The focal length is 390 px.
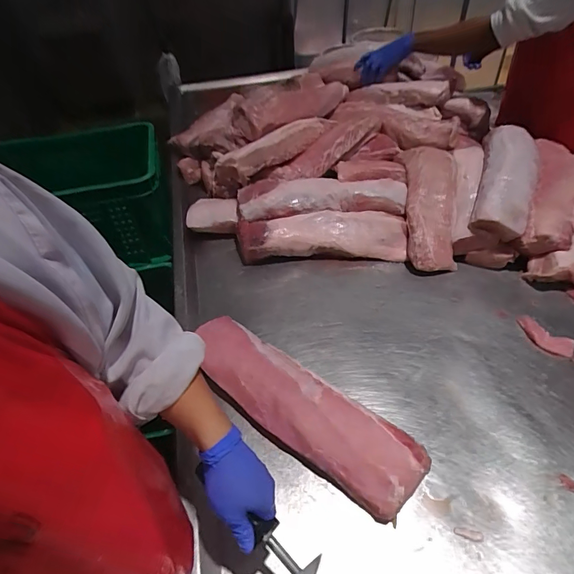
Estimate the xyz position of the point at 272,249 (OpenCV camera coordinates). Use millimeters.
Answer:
(-35, -91, 962)

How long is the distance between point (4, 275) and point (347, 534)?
543mm

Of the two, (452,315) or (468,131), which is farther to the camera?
(468,131)

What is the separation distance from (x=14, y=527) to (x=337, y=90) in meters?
1.33

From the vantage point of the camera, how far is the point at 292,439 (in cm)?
61.1

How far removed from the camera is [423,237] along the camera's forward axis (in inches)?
36.73

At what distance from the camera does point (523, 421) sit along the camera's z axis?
25.62 inches

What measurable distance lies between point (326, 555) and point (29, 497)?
1.503 ft

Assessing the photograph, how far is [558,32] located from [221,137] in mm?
917

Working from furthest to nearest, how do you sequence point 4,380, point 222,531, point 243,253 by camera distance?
point 243,253, point 222,531, point 4,380

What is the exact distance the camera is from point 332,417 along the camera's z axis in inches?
24.03

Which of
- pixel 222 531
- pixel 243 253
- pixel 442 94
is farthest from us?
pixel 442 94

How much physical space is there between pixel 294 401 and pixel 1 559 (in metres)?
0.46

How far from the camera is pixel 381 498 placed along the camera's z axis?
1.785 ft

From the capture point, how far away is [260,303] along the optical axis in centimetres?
88.0

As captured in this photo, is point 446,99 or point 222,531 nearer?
point 222,531

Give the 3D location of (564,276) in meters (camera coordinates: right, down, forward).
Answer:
(0.598, -0.022, 0.848)

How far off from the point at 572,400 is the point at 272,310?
1.871 ft

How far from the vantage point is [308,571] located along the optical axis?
1.497ft

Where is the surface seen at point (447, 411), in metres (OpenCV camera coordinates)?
(0.274, 0.212, 0.673)

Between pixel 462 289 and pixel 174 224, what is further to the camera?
pixel 174 224

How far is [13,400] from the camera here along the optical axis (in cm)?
23.5

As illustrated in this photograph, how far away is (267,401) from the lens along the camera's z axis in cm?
64.6
